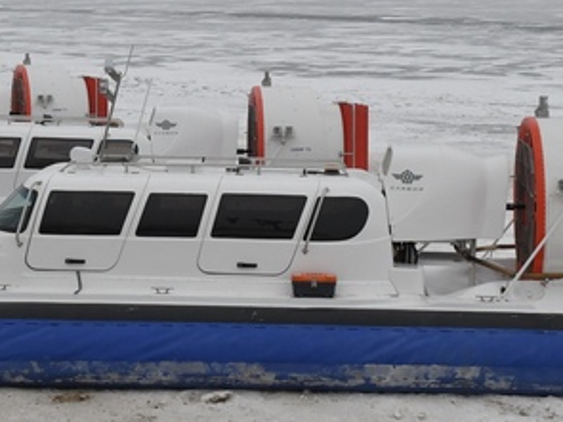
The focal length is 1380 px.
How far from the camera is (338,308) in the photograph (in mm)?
8714

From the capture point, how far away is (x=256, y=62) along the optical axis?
3158 cm

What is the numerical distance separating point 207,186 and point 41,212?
111 cm

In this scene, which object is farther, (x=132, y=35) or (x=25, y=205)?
(x=132, y=35)

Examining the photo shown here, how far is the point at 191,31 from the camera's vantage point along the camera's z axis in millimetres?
42117

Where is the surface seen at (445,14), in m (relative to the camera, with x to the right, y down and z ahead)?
(6.06, -7.28, 50.92)

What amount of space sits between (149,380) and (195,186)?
1.38 metres

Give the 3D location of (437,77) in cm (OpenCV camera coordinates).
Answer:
(318, -273, 2809)

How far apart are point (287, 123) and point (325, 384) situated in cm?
394

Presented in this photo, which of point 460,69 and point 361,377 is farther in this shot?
point 460,69

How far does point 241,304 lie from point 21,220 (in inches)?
62.8

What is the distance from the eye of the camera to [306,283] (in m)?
8.84

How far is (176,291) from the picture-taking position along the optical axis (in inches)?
351

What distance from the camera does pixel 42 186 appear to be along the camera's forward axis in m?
9.13

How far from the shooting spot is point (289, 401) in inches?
335

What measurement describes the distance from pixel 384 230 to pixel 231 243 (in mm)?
1013

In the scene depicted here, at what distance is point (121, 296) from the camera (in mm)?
8835

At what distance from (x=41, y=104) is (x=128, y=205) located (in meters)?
6.24

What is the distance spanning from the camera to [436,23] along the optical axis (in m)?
45.4

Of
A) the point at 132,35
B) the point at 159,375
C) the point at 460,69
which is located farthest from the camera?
the point at 132,35

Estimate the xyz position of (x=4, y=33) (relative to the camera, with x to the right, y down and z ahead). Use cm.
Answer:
(-829, -532, 4080)

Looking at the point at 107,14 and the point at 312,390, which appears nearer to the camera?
the point at 312,390

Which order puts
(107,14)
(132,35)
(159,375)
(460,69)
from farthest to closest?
1. (107,14)
2. (132,35)
3. (460,69)
4. (159,375)
